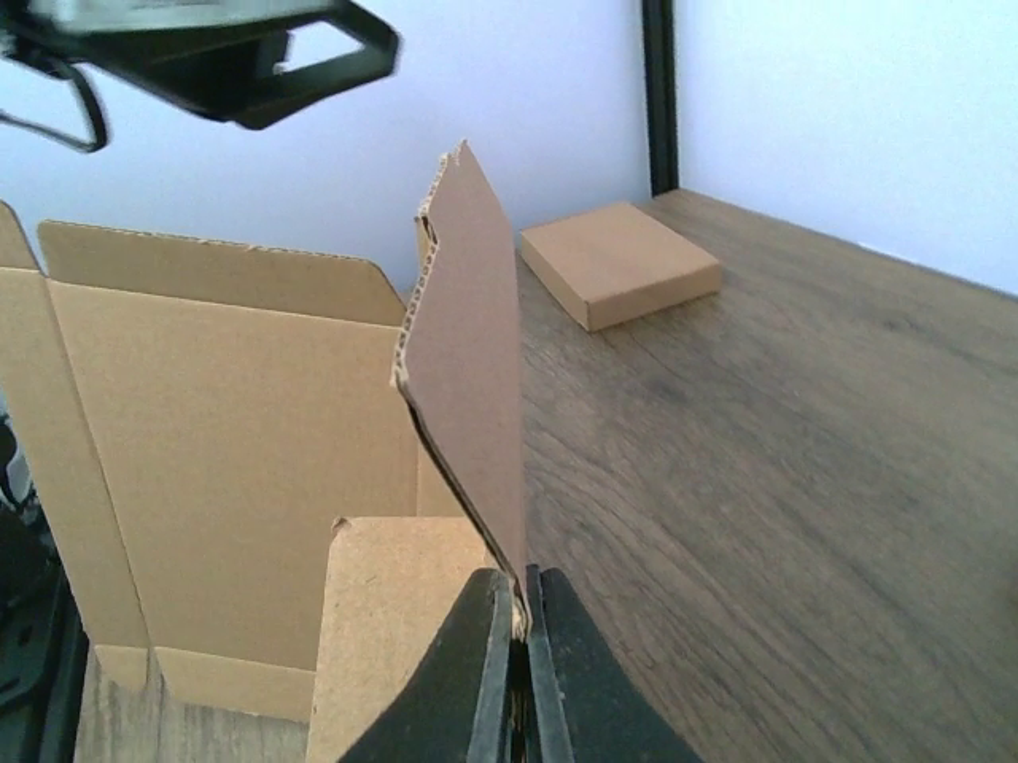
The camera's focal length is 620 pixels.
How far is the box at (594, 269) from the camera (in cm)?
60.7
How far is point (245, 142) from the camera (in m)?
0.630
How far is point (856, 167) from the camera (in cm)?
60.5
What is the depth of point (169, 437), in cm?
23.4
